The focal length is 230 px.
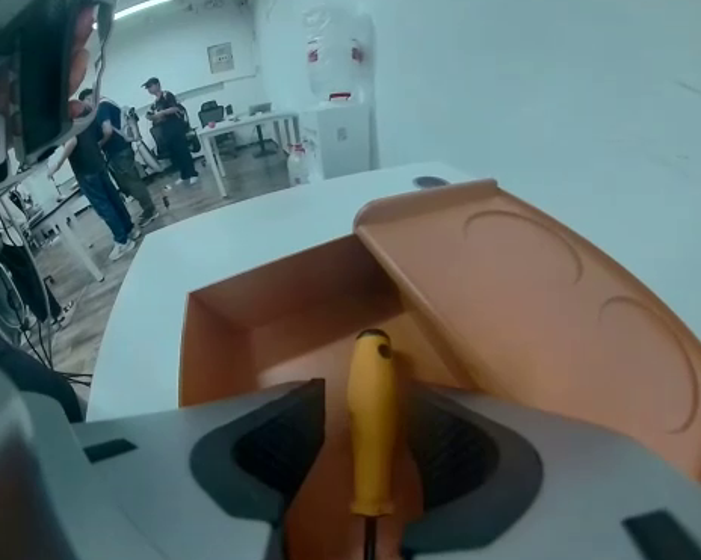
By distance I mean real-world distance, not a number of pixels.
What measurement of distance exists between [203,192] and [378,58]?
298.1cm

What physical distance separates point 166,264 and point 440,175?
48.4 cm

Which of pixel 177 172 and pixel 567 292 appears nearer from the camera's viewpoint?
pixel 567 292

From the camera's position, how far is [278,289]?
0.156 m

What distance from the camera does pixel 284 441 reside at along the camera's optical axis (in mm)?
72

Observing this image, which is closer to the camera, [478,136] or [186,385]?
[186,385]

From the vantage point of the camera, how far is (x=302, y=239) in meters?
0.282

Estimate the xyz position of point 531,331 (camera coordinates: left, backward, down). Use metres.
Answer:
(-0.082, -0.085, 0.025)

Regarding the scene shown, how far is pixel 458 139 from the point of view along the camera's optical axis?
619 millimetres

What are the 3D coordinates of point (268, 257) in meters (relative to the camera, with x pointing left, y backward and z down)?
(0.097, -0.262, -0.026)

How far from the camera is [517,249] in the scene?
121 mm

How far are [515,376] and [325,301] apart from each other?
0.451ft

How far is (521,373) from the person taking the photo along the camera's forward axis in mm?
74

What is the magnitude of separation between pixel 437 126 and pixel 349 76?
0.574m

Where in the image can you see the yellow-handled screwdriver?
(372, 462)

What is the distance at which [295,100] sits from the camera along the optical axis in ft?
6.753

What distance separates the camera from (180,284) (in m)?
0.245

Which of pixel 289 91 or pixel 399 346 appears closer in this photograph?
pixel 399 346
